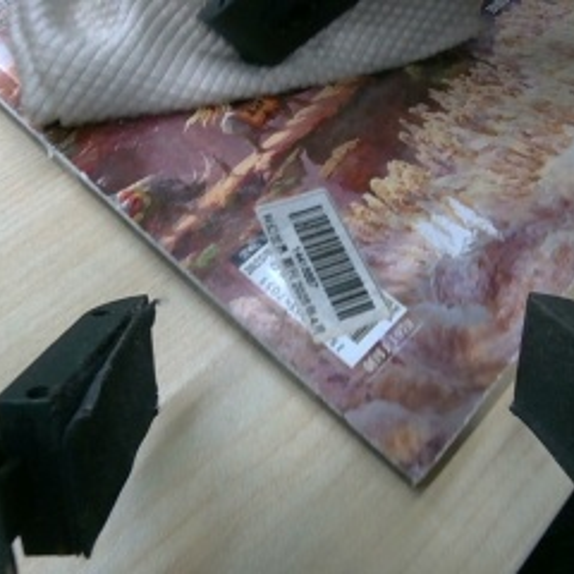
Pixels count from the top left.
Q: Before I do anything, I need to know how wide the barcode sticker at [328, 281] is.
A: Roughly 1.9cm
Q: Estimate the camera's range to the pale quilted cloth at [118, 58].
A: Roughly 13.7cm
